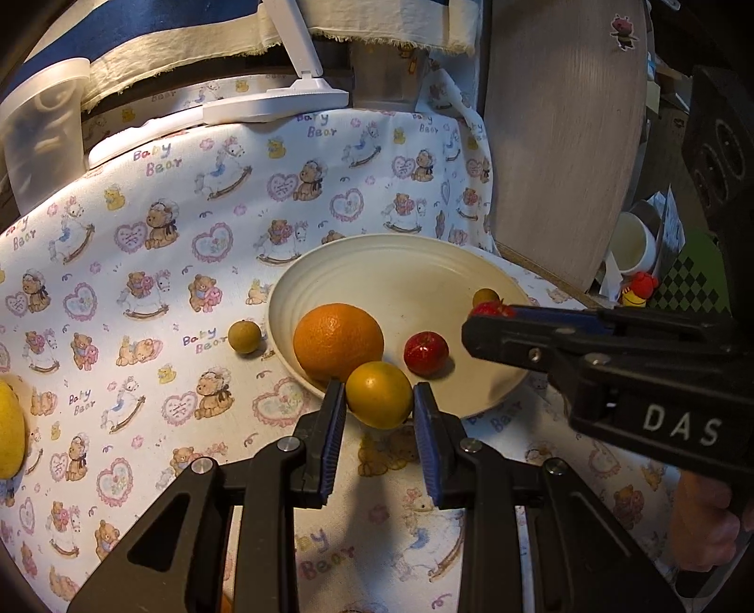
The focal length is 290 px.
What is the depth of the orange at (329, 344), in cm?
15.4
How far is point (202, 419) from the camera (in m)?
0.147
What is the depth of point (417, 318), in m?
0.217
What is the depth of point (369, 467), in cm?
13.6
